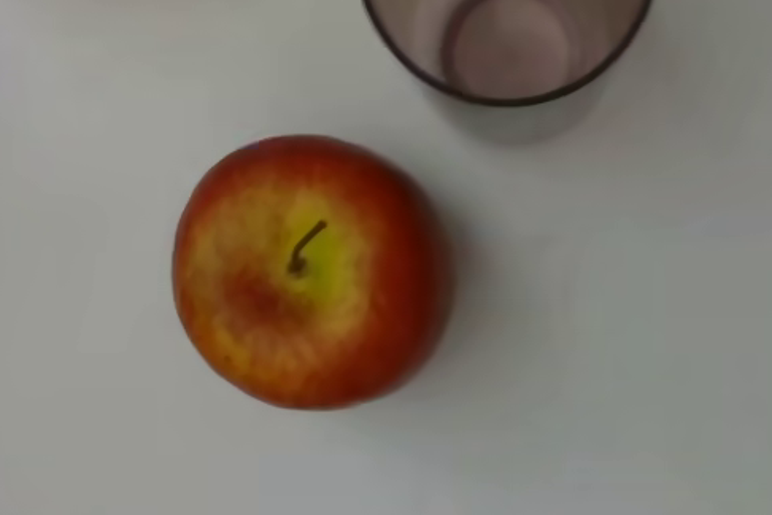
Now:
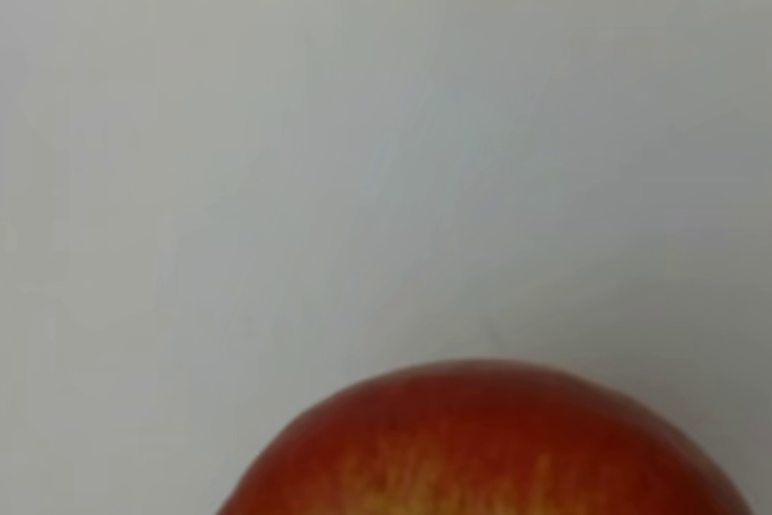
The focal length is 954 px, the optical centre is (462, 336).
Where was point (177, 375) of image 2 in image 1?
[95, 390]
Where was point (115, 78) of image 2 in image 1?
[43, 213]
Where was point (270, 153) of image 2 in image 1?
[142, 249]
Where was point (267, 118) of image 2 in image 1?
[138, 229]
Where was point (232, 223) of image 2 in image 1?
[122, 293]
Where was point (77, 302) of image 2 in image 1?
[29, 351]
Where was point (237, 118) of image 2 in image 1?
[119, 230]
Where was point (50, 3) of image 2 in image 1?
out of view
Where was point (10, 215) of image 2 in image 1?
out of view
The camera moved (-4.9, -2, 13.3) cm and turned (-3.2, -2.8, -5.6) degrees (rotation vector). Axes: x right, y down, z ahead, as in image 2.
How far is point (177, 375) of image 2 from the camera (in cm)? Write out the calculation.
Match in image 1: (95, 390)
Lens distortion: small
Corrected for the turn = (95, 390) rotated by (3.2, 2.8, 5.6) degrees = (147, 303)
Parallax in y = 303 − 375 = -72 px
Pixels from centre = 303 − 336 = -33 px
Depth = (focal length × move down − pixels from centre × move ahead) / parallax = (954 × (-2) − (-33) × 13.3) / (-72) = (-1908 − (-438.9)) / (-72) = -1469.1 / (-72) = 20.4 cm
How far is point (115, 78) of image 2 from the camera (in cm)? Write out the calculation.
Match in image 1: (43, 213)
Lens distortion: small
Corrected for the turn = (43, 213) rotated by (3.2, 2.8, 5.6) degrees = (110, 124)
Parallax in y = 124 − 78 = 46 px
Pixels from centre = 124 − 336 = -212 px
Depth = (focal length × move down − pixels from centre × move ahead) / parallax = (954 × (-2) − (-212) × 13.3) / 46 = (-1908 − (-2819.6)) / 46 = 911.6 / 46 = 19.8 cm
